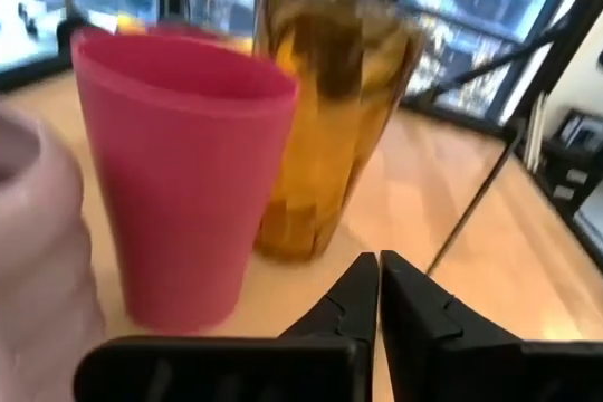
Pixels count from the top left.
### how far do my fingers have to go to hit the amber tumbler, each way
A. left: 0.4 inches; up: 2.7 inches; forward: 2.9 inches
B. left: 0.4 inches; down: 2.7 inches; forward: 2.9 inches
A.

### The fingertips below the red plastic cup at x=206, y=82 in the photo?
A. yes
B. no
A.

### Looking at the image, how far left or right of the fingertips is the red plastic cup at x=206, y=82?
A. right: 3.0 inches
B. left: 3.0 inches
B.

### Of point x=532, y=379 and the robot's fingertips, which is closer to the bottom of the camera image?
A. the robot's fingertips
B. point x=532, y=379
B.

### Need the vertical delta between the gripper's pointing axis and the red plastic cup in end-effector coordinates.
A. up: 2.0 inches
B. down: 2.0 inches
A.

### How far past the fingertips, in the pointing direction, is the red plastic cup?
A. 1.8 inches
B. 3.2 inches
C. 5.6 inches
B.

